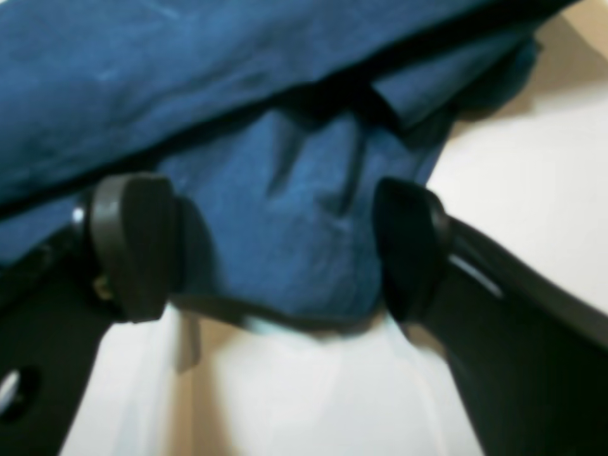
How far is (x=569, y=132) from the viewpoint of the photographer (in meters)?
0.119

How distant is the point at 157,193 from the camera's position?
8.4 cm

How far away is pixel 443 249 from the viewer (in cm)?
7.3

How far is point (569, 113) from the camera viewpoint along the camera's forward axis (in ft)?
0.397

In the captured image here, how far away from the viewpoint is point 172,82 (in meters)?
0.117

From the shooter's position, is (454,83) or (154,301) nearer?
(154,301)

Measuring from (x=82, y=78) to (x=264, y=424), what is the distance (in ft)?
0.436

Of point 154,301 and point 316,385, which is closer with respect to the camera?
point 154,301

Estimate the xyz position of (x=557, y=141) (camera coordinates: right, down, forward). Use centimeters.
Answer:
(8.1, -2.8, 11.9)

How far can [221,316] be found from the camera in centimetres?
11.5

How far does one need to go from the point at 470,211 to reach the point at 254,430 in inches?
3.81

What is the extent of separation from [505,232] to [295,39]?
0.091 m

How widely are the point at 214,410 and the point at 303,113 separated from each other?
0.318ft

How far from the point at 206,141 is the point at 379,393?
9.2 centimetres

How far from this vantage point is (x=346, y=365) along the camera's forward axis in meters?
0.109

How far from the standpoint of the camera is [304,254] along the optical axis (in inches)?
3.59

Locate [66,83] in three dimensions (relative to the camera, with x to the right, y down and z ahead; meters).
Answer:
(-0.085, -0.052, 0.117)

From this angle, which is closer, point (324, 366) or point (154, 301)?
point (154, 301)

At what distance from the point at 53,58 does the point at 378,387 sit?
0.533 feet

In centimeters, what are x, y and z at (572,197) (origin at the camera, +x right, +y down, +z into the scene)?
(8.3, -0.9, 11.5)

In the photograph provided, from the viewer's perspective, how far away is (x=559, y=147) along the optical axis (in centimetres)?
11.8
